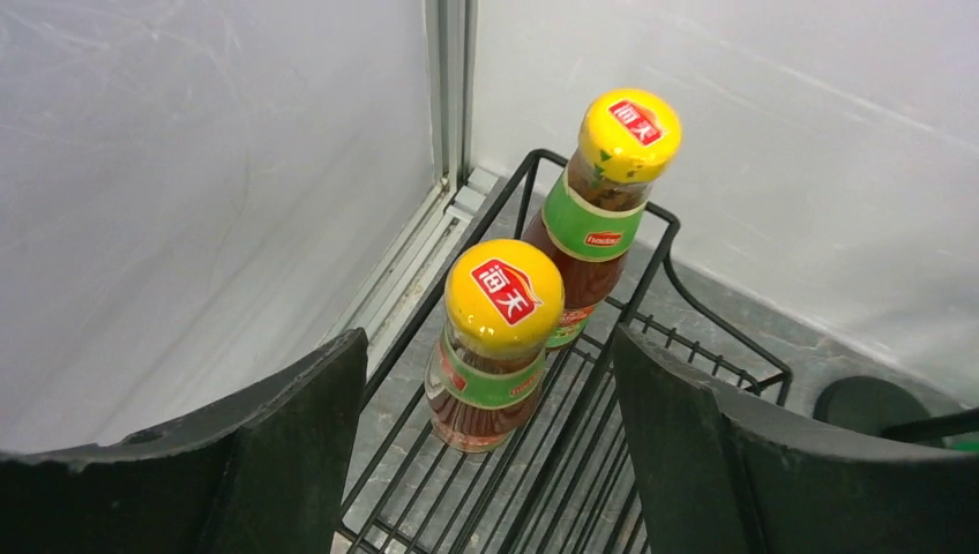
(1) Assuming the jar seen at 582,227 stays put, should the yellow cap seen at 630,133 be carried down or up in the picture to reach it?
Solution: Down.
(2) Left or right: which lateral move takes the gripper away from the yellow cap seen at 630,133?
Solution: Left.
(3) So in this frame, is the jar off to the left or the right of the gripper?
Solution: Right.
